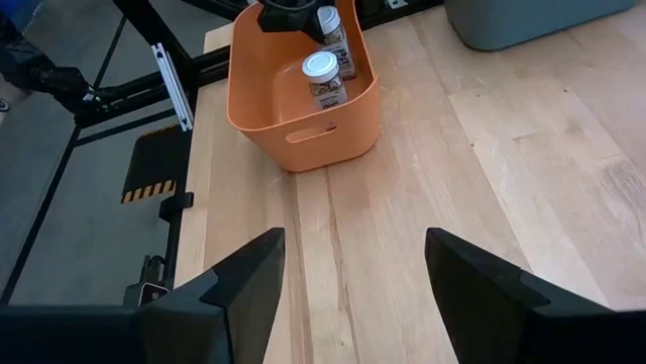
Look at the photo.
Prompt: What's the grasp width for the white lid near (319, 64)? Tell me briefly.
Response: Measured across, the white lid near (319, 64) comes to 1.8 inches.

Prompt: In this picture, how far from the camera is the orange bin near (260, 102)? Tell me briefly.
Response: Measured from the camera, the orange bin near (260, 102) is 19.8 inches away.

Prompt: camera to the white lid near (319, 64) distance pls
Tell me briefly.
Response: The distance between the lens and the white lid near (319, 64) is 15.9 inches.

